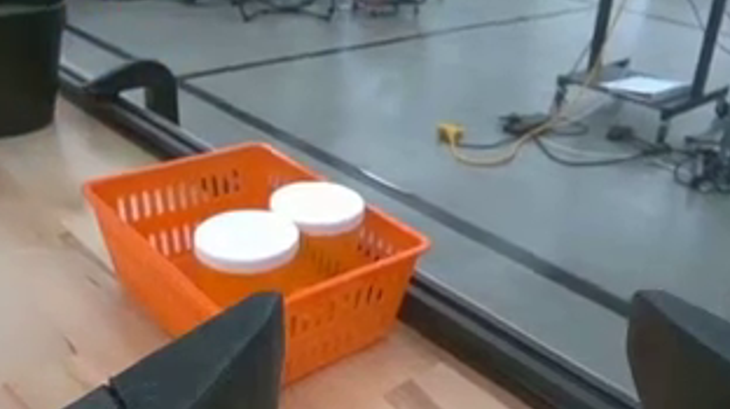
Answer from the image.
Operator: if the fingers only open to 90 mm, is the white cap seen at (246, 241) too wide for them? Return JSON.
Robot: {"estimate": false}
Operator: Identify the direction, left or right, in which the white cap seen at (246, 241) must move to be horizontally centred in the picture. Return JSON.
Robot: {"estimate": "right"}
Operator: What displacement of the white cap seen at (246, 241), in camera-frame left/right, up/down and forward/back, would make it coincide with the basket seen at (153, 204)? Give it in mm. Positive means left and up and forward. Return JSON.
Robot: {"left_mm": 68, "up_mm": 14, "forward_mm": 88}
